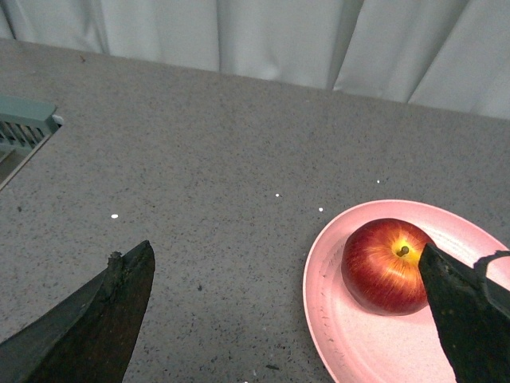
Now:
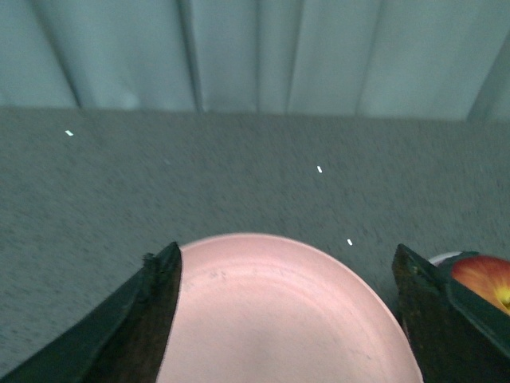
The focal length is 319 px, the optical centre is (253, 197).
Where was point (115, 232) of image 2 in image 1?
[285, 184]
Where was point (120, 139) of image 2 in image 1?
[266, 106]
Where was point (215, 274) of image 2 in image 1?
hidden
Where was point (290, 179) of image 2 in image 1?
[420, 161]
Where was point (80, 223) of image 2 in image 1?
[254, 173]
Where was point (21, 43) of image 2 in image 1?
[194, 10]
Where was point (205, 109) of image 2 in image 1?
[335, 88]
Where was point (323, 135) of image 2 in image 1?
[443, 127]
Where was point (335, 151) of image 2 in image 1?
[456, 143]
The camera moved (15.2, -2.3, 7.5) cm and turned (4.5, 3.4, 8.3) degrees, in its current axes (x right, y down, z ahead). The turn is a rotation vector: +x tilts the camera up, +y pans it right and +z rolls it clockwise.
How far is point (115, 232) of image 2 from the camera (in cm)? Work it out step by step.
Match in image 1: (285, 184)
Lens distortion: small
Corrected for the turn = (285, 184) rotated by (-4.5, -3.4, -8.3) degrees = (266, 206)
Shift in x = 266 - 115 = 151 px
Pixels from centre = 266 - 253 = 13 px
Depth = (focal length × move right - pixels from centre × move ahead) / shift = (319 × 15.2 - 13 × 7.5) / 151 = (4848.8 - 97.5) / 151 = 4751.3 / 151 = 31.5 cm
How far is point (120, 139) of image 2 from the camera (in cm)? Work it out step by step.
Match in image 1: (266, 106)
Lens distortion: small
Corrected for the turn = (266, 106) rotated by (-4.5, -3.4, -8.3) degrees = (236, 133)
Shift in x = 236 - 120 = 116 px
Pixels from centre = 236 - 253 = -17 px
Depth = (focal length × move right - pixels from centre × move ahead) / shift = (319 × 15.2 - (-17) × 7.5) / 116 = (4848.8 - (-127.5)) / 116 = 4976.3 / 116 = 42.9 cm
